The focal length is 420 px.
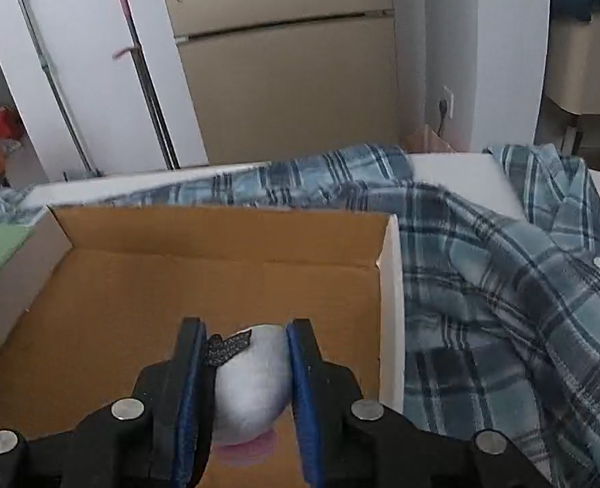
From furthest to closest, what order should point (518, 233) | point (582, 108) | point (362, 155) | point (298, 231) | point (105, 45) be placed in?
point (105, 45), point (582, 108), point (362, 155), point (298, 231), point (518, 233)

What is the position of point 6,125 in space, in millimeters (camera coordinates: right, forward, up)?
(-1949, 2211, 793)

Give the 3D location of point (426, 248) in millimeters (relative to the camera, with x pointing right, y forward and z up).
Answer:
(81, 258, -3)

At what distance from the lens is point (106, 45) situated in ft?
4.284

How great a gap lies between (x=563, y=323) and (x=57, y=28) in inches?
67.13

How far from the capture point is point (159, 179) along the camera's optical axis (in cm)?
36.6

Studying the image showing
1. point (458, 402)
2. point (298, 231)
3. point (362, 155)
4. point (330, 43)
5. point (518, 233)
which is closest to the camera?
point (458, 402)

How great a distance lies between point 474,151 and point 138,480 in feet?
4.281

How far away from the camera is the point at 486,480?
0.060m

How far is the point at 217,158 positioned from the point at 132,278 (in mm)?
885

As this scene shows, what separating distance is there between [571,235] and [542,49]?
3.424 feet

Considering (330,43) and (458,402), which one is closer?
(458,402)

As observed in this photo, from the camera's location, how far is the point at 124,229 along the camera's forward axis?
25.9cm

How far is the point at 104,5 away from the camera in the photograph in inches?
47.08

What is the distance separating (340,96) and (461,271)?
33.20 inches

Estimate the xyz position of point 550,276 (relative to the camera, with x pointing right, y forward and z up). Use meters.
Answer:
(0.126, 0.182, -0.017)

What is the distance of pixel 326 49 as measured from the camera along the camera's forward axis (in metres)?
0.902

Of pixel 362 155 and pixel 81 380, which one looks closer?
pixel 81 380

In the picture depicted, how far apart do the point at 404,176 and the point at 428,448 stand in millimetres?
276

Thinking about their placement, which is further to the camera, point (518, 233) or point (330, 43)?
point (330, 43)

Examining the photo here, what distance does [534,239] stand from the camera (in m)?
0.201

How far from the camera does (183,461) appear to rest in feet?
0.223

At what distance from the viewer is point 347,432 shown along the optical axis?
7.8cm
